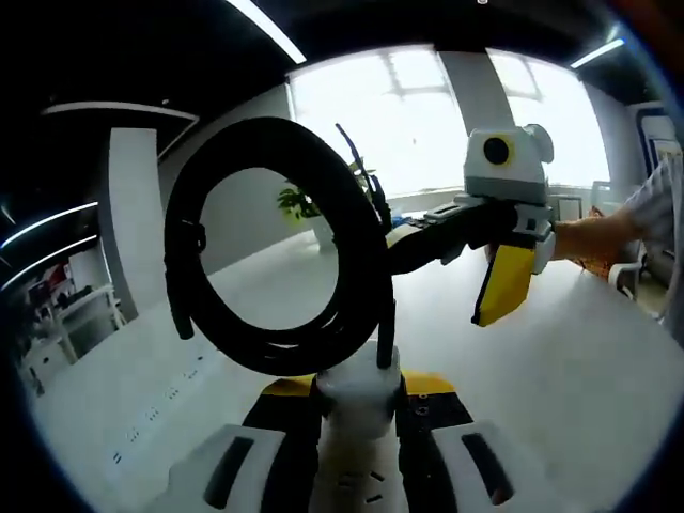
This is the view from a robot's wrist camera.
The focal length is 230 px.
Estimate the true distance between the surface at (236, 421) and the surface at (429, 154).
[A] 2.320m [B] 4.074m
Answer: A
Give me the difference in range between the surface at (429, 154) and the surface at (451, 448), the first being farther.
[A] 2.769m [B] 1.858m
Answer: B
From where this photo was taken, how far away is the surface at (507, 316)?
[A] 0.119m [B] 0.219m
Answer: B
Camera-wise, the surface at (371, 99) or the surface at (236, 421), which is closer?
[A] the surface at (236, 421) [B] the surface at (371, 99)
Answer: A
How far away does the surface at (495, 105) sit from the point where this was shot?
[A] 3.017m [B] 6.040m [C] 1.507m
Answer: C
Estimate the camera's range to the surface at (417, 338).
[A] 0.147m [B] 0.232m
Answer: B
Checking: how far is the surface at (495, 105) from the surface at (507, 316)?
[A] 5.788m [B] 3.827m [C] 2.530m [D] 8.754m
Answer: C
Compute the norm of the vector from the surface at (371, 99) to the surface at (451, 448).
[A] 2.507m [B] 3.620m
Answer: A
